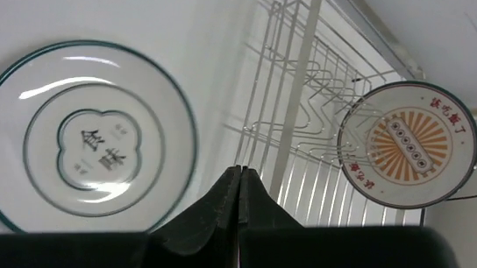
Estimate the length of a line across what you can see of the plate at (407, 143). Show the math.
Physical span: about 19.6 cm
Edges: (408, 81), (408, 208)
Span in the image = 208 - 81 = 127 px
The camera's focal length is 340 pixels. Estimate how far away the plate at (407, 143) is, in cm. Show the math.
Depth = focal length * physical span / span in the image = 340 * 19.6 / 127 = 52.5 cm
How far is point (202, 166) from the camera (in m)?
0.389
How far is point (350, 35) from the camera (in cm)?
60.9
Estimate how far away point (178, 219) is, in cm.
8.8
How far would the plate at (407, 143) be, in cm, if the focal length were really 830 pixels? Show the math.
Depth = focal length * physical span / span in the image = 830 * 19.6 / 127 = 128.1 cm
